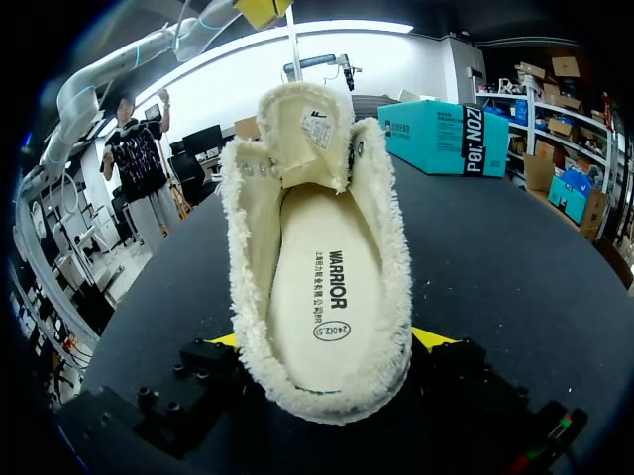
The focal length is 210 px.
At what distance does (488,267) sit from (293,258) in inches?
6.18

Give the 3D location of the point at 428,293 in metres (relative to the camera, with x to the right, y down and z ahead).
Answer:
(0.067, 0.028, 0.130)

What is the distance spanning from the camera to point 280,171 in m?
0.145

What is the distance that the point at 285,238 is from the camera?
142 mm

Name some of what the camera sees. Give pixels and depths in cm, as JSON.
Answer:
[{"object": "insole", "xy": [327, 288], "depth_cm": 11.1}, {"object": "tongue", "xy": [312, 135], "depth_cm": 12.8}]

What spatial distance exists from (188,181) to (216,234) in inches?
95.50

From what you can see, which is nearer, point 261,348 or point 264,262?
point 261,348

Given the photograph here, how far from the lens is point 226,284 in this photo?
16.2cm

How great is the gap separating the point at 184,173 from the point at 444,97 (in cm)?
420.6

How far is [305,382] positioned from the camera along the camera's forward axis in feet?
0.230

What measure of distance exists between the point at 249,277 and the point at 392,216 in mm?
66

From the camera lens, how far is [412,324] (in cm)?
11.3

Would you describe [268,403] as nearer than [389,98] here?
Yes

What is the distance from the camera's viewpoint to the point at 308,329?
9.3 cm

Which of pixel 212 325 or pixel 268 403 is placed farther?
pixel 212 325

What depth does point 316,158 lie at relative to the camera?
5.50 inches

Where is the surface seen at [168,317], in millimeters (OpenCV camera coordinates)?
(-140, 56, 134)

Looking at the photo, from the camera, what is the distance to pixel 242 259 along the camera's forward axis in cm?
8.6
